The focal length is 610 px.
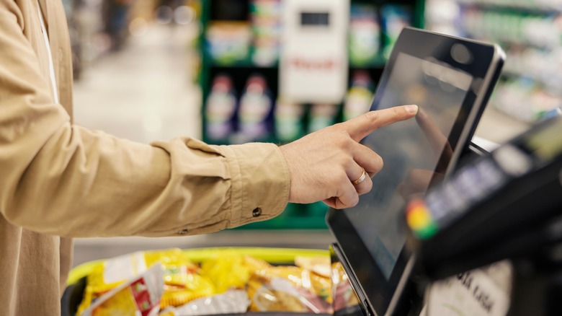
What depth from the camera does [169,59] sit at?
14.5 meters

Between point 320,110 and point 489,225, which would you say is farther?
point 320,110

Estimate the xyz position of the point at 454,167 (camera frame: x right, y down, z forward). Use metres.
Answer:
(0.23, 0.01, 0.80)

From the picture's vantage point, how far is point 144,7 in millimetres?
25078

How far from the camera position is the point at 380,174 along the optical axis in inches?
43.1

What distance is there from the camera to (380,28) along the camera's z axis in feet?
13.4

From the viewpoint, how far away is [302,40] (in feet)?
12.5

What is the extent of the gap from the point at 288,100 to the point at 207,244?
3.50ft

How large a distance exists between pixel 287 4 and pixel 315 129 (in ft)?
2.70

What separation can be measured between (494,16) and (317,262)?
25.2 ft

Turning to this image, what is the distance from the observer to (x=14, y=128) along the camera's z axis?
2.71ft

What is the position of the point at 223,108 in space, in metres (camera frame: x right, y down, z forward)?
(-0.37, -0.32, 3.94)

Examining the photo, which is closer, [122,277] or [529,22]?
[122,277]

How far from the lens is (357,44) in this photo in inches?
156

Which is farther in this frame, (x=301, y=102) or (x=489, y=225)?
(x=301, y=102)

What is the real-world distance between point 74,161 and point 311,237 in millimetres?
3323

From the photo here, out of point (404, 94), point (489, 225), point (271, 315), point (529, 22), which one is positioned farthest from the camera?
point (529, 22)

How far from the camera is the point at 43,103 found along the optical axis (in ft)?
2.83

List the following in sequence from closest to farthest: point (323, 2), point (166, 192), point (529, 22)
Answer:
point (166, 192) < point (323, 2) < point (529, 22)

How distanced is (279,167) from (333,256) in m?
0.35

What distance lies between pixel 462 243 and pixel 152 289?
3.09 feet

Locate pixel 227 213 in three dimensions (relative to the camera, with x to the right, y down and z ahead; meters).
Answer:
(-0.08, 0.09, 0.93)

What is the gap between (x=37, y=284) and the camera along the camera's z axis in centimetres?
118
